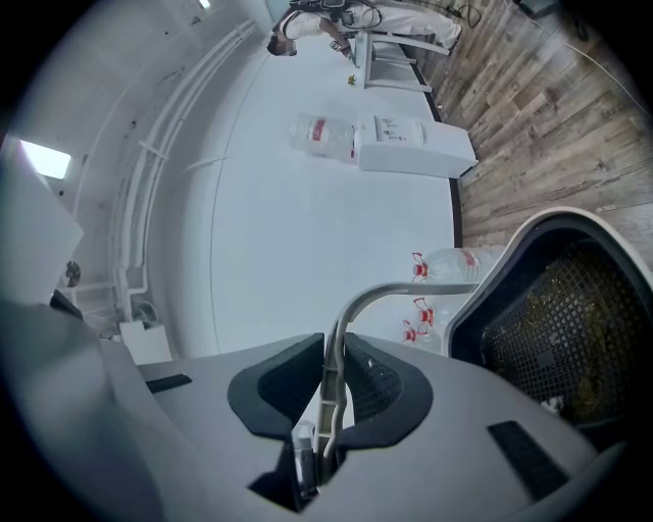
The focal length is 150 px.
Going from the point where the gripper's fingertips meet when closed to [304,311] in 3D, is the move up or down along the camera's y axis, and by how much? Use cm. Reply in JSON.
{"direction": "down", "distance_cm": 28.6}

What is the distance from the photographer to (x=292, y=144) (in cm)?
87.6

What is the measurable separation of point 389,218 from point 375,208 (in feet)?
0.367

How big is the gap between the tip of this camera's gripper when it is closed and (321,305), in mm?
900

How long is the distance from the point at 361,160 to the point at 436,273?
2.673 ft

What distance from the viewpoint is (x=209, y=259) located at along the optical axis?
1.004 metres

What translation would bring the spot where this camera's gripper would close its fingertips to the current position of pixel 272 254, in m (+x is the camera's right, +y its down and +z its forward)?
(-0.396, -0.090, 0.888)

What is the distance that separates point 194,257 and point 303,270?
3.098ft

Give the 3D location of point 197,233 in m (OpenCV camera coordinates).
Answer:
(-1.107, -0.212, 1.012)

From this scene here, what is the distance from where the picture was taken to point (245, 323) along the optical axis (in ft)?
3.238

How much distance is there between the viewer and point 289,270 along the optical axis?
0.987 meters

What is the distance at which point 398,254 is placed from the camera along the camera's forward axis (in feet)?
3.172

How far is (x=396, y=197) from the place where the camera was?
38.70 inches

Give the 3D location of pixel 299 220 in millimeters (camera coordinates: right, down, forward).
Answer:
(-224, -261, 998)

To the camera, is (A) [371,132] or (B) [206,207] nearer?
(A) [371,132]

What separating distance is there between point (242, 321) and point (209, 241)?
0.666m

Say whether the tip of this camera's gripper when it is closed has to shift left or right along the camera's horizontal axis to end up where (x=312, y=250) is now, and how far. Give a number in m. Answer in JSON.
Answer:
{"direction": "left", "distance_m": 0.125}

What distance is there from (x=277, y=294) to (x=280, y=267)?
18.0 centimetres

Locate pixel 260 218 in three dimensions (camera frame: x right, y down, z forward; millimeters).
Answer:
(-507, -289, 1004)

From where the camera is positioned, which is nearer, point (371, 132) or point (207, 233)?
point (371, 132)

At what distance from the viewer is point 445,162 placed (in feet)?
2.580

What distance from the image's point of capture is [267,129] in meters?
1.024

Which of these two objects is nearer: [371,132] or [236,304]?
[371,132]

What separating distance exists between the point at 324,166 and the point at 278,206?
1.437ft

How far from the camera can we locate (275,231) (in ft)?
3.277
